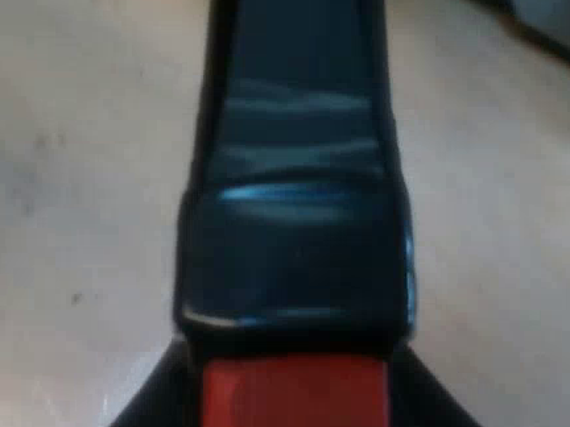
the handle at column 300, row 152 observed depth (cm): 9.5
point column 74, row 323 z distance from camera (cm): 26.6
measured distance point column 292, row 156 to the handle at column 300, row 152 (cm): 0.1
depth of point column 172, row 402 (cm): 8.7
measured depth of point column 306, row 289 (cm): 8.9
